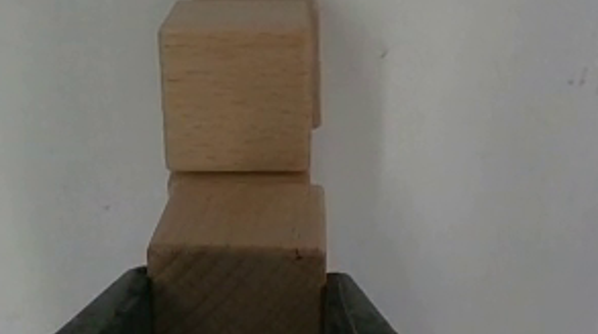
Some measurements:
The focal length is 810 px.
<question>will need to grip the small light-brown wooden cube @ 235,58, how wide is it
In inches, please. Just the number.</question>
<answer>1.1</answer>
